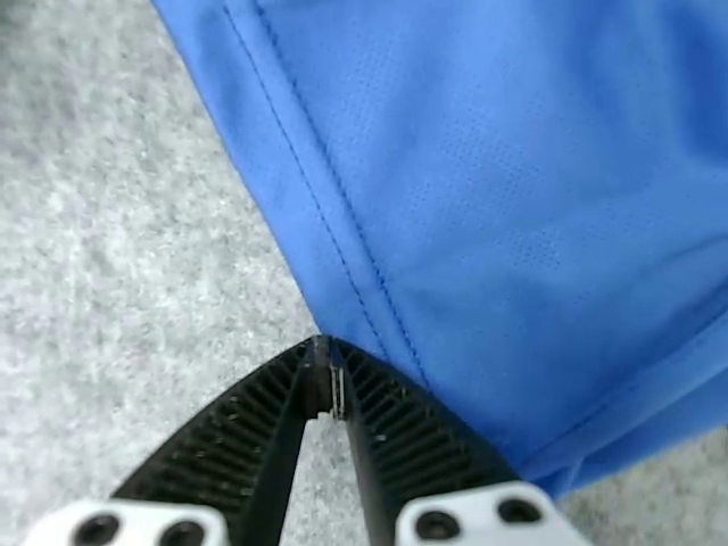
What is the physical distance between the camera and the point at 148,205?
123mm

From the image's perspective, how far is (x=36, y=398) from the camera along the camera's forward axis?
13.5 cm

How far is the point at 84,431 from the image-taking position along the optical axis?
13.6 cm

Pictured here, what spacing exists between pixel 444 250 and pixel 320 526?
0.08 meters

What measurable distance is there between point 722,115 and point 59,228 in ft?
0.49

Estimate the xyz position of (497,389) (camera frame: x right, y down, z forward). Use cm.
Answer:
(3.5, 2.9, 12.2)

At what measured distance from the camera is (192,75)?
0.370ft

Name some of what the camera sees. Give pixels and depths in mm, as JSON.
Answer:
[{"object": "stitched hem", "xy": [341, 284], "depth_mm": 117}]

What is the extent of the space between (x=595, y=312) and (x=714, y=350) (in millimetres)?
27

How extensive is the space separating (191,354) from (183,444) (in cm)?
4.1

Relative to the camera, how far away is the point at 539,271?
11.6 cm

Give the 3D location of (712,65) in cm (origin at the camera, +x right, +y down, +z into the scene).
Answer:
(7.5, -4.2, 10.7)

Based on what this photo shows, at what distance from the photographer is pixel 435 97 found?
0.361 feet

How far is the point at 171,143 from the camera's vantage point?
120 millimetres

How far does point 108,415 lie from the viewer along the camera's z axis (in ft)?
0.44
